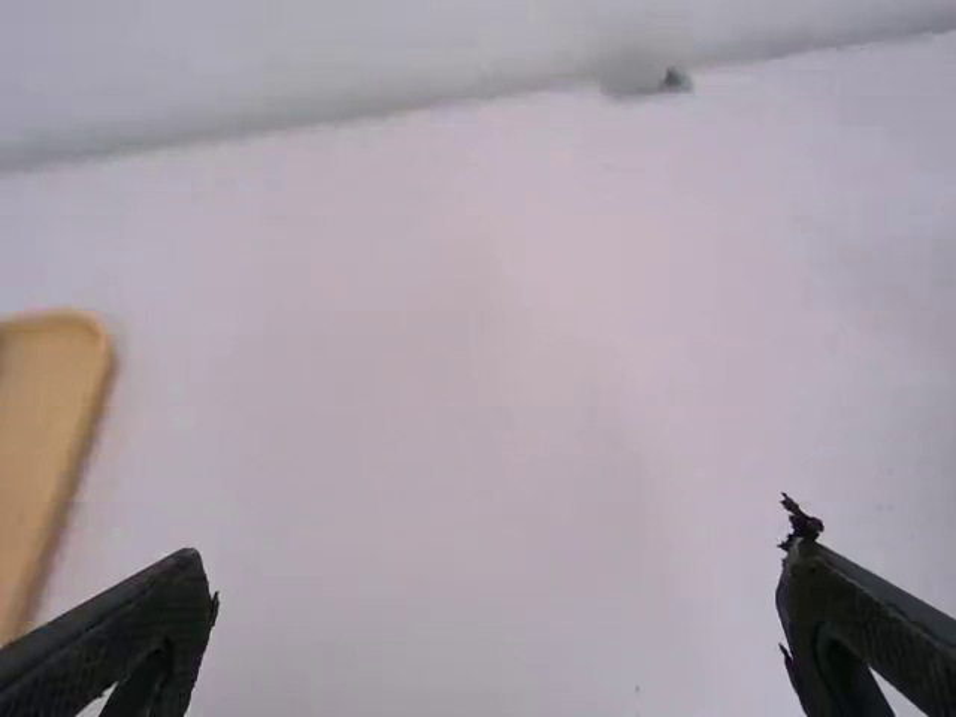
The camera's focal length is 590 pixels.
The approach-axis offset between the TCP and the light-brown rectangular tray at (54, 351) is 7.1 inches.
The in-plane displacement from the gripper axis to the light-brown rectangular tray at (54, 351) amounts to 8.2 inches left and 1.7 inches down.
